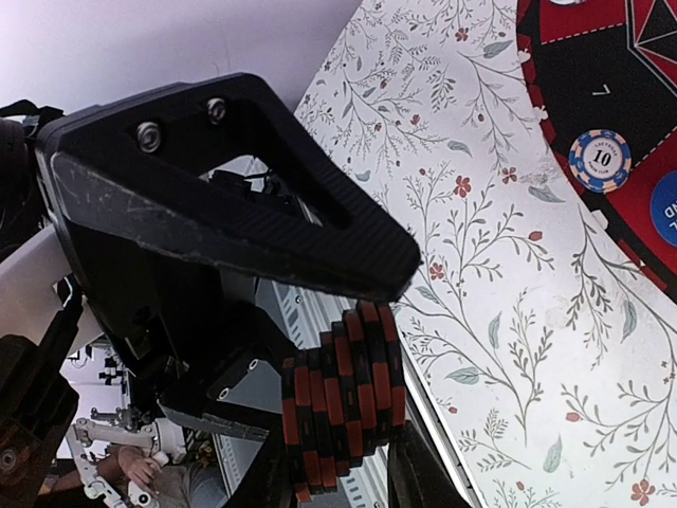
Tell me: the point at (563, 115) or the point at (460, 90), which is nearer the camera?
The point at (563, 115)
What's the depth to the point at (117, 402)?
110.1 inches
Estimate, in the real 3D scene, the distance from the point at (460, 90) to the point at (242, 26).
15.0 inches
